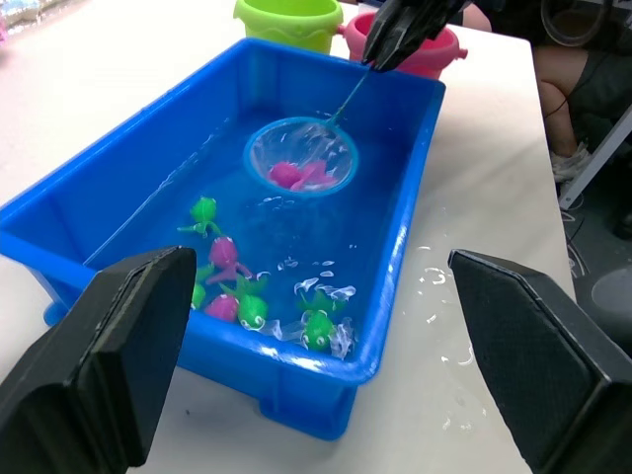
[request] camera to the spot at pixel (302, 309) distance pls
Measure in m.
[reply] roughly 0.23 meters
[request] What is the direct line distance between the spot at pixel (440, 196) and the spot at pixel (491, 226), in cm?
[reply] roughly 5 centimeters
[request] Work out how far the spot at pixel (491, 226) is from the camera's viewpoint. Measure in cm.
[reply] roughly 33 centimeters
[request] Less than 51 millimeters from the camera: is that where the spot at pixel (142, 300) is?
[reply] no
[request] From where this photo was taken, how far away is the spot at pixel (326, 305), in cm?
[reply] roughly 23 centimeters
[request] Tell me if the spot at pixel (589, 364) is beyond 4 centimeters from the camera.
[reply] yes
